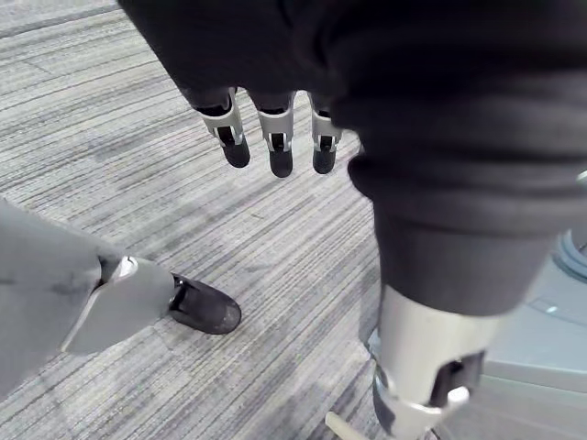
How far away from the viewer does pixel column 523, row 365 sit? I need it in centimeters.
32.1cm.
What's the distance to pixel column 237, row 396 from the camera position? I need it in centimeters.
46.1cm.
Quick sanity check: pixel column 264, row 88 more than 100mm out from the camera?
Nope.
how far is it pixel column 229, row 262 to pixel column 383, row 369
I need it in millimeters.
457mm.
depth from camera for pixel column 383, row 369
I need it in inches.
3.2in.
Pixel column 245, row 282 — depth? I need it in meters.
0.512m.
